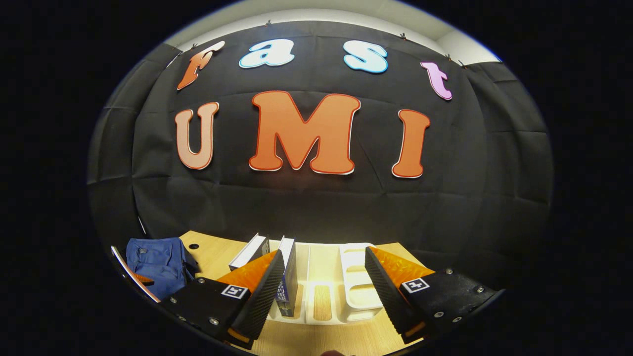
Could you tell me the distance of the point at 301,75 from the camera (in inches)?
17.98

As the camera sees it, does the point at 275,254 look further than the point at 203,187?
No

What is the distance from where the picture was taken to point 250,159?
0.52 metres

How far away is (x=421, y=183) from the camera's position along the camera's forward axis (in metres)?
0.56

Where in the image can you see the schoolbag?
(155,264)

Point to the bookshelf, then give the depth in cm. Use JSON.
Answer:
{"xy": [356, 276], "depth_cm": 29.3}

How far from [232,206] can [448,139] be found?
3.270ft

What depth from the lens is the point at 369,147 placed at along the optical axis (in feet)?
1.69

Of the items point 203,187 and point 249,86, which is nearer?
point 249,86

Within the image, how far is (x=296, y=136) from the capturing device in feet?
1.63

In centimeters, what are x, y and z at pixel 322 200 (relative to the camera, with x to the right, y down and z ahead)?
(1.6, 7.9, 56.6)

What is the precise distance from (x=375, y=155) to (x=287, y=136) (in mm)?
309

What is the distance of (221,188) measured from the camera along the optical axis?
21.54 inches

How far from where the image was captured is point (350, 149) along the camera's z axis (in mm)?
516

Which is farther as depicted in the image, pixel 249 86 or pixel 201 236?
pixel 201 236

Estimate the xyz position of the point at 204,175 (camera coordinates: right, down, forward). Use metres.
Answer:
(-0.464, -0.027, 0.534)

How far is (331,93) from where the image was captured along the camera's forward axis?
47.0cm

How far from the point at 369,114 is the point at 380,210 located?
16.22 inches

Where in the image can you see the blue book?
[286, 276]

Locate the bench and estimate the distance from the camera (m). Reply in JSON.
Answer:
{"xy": [212, 252], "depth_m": 0.504}

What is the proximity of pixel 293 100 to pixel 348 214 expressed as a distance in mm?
507
